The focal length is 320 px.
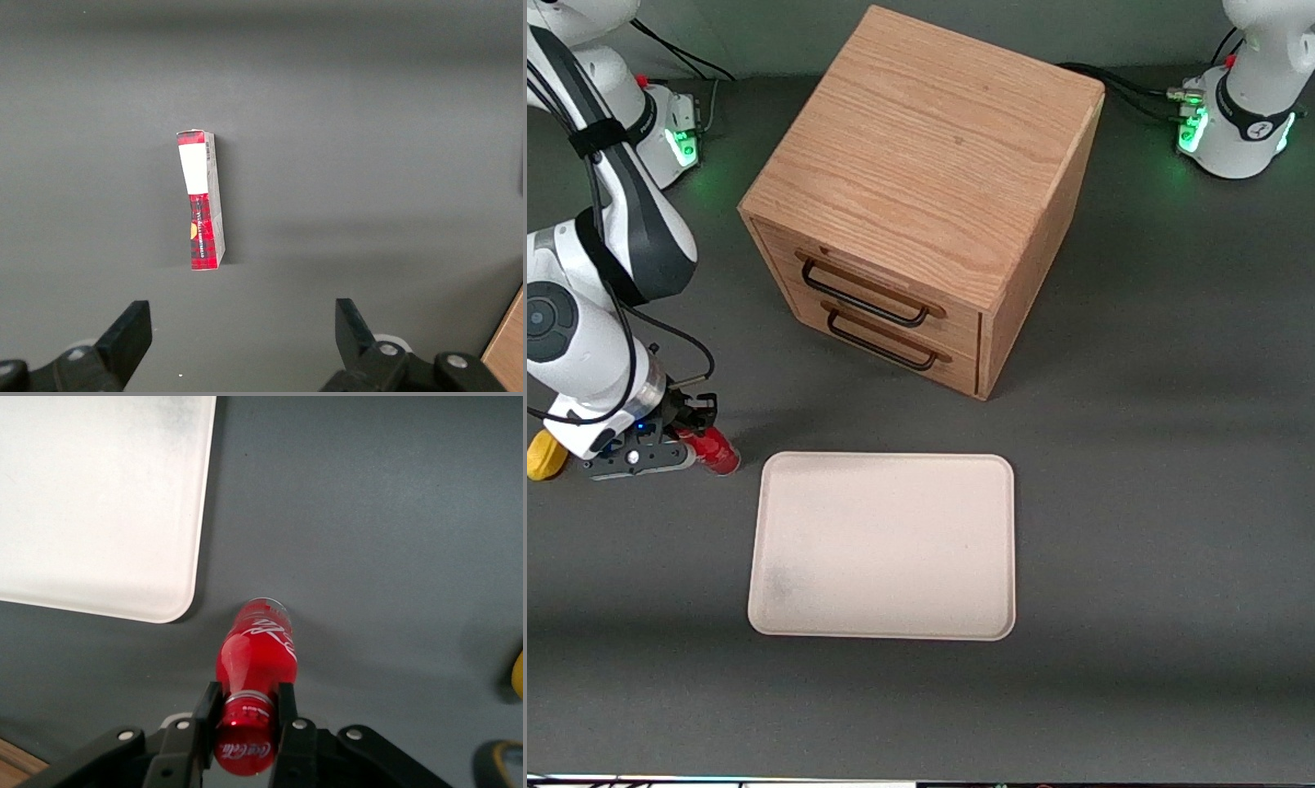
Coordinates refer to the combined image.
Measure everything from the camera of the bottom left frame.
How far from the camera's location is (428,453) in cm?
28.0

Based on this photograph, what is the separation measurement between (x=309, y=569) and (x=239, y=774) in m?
0.203

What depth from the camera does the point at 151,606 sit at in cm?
30.2

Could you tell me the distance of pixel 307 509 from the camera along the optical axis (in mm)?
288

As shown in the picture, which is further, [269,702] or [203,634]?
[203,634]

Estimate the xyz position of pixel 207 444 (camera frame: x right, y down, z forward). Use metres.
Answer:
(-0.051, -0.131, 0.276)

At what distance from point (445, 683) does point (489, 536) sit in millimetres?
150

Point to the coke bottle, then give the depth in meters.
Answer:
(255, 653), 0.180 meters

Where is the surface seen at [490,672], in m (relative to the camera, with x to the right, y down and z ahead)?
(0.226, 0.081, 0.314)

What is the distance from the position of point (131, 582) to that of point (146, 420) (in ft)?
0.482

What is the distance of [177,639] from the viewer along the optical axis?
0.308 meters

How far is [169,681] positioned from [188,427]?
0.789 ft

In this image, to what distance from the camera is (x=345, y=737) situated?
0.101 metres

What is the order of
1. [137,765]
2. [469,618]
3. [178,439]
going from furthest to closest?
[469,618]
[178,439]
[137,765]

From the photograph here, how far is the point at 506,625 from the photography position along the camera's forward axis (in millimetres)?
306

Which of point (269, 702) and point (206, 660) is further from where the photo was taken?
point (206, 660)

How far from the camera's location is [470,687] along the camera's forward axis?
31.7 centimetres

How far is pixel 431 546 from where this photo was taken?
0.962 feet
